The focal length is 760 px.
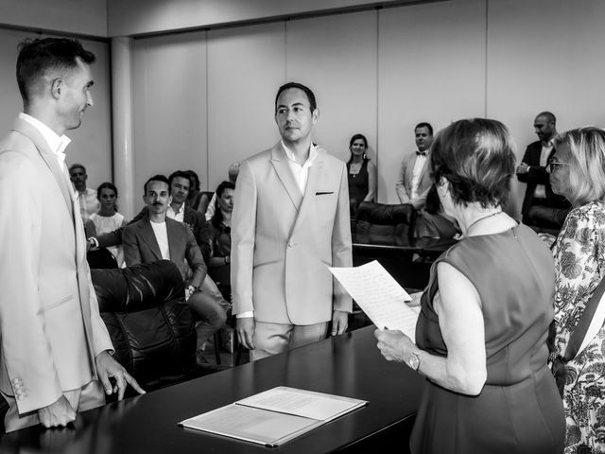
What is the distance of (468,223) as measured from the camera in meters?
1.64

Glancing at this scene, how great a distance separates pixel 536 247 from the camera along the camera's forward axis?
5.37ft

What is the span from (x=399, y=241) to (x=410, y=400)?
14.7 ft

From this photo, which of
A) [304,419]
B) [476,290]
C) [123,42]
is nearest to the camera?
[476,290]

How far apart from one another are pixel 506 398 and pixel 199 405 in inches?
32.6

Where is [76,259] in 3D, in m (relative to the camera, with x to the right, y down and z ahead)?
(-0.61, 0.09, 2.07)

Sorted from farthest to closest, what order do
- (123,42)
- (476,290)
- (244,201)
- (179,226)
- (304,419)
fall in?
(123,42), (179,226), (244,201), (304,419), (476,290)

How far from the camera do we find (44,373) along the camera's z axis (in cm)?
185

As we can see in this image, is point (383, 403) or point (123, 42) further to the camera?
point (123, 42)

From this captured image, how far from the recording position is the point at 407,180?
901cm

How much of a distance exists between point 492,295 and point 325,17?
8.76m

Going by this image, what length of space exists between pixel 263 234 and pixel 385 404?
118 centimetres

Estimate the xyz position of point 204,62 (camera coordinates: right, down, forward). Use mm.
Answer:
(-1427, -2392, 11133)

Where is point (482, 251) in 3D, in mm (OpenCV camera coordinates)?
(368, 49, 1560)

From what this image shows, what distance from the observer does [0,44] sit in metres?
10.8

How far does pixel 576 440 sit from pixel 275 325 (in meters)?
1.19

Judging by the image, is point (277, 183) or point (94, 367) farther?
point (277, 183)

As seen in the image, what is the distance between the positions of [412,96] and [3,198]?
7.72 metres

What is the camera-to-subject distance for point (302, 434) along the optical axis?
1.77 meters

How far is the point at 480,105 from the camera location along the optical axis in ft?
28.5

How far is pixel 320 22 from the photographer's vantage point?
9844 millimetres

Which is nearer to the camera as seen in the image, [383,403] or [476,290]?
[476,290]

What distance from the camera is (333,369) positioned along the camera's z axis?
7.78 feet
